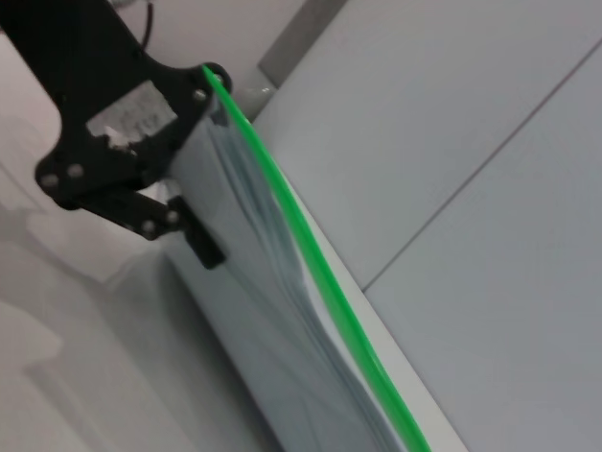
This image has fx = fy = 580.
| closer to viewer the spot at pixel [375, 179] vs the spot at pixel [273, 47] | the spot at pixel [375, 179] |
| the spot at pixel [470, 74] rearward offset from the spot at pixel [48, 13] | 38.1 centimetres |
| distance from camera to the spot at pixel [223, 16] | 75.2 centimetres |
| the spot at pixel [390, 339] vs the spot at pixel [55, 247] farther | the spot at pixel [390, 339] |
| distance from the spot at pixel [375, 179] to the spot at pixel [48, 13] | 45.6 centimetres |
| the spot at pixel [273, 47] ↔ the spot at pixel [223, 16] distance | 9.7 centimetres |
